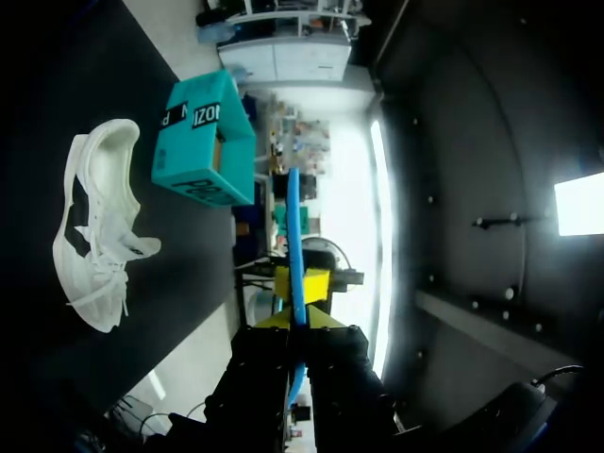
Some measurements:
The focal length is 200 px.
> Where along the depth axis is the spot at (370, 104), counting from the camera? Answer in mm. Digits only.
3116
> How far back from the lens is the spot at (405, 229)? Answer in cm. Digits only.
297.8
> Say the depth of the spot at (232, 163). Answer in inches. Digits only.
28.2
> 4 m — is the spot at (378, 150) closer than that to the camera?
Yep
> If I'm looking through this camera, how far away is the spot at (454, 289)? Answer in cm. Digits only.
216.4
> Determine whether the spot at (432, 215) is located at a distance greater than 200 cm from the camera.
Yep
